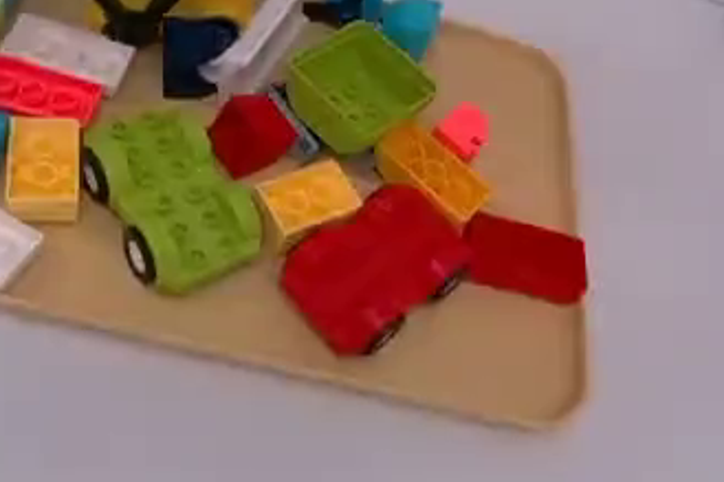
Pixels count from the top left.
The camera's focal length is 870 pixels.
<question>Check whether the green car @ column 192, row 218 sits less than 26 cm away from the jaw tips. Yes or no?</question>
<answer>No</answer>
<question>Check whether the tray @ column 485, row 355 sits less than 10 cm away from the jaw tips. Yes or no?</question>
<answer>No</answer>
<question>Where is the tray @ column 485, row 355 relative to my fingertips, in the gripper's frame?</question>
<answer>Right by 6.2 cm, down by 22.1 cm, forward by 27.4 cm</answer>
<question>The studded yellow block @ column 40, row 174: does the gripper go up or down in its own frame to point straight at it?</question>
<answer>Down</answer>
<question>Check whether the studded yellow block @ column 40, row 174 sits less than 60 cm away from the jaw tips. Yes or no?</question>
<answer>Yes</answer>
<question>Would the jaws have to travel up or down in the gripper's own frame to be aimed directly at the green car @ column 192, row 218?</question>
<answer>Down</answer>
